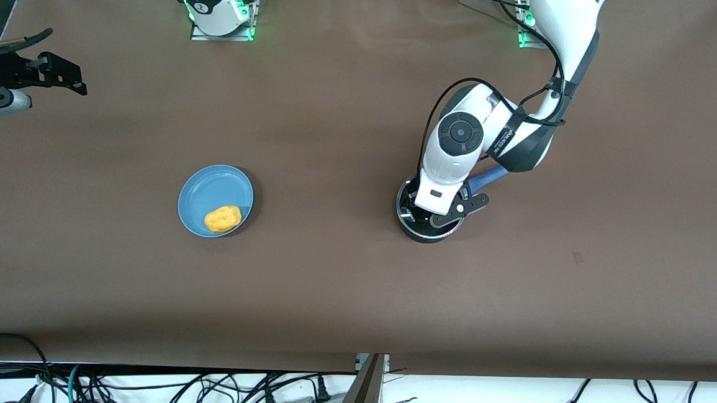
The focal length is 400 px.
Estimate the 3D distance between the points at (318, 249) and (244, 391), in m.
0.367
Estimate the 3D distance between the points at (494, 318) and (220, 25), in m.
1.136
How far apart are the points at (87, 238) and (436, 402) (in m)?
0.977
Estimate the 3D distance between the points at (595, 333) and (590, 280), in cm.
12.4
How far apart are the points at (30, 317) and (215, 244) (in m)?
0.469
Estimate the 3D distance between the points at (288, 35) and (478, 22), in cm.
59.4
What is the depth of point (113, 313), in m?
0.999
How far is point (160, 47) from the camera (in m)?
1.249
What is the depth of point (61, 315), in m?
0.998
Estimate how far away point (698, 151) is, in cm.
113.9
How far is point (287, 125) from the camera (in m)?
1.164
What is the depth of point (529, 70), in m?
1.215
